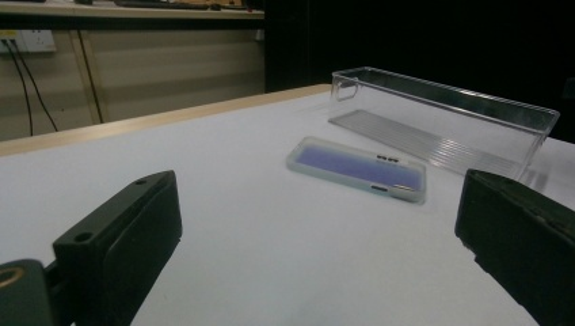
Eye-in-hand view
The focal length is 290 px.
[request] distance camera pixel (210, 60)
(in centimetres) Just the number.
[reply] 159.4
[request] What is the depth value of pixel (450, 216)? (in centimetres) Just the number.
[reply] 26.4
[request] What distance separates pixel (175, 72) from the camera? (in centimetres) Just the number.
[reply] 148.1
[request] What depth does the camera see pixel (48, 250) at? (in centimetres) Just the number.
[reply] 19.6
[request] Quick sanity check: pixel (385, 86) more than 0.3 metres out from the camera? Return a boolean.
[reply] true
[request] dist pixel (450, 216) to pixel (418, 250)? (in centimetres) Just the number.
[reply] 6.5
